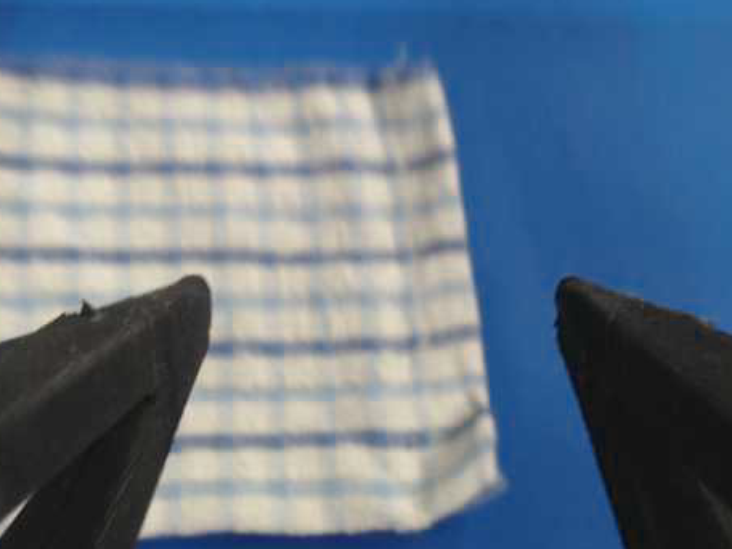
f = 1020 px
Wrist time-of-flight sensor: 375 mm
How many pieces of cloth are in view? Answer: Just one
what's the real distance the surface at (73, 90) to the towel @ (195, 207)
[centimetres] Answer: 5.4
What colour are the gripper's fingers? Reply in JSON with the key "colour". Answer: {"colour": "black"}
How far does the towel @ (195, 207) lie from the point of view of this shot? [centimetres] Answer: 29.9
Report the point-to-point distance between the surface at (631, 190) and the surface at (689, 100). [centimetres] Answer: 4.2
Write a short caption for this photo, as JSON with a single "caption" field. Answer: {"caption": "A checked cloth lying on a blue surface, seen between two gripper fingers"}
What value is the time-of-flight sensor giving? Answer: 375 mm
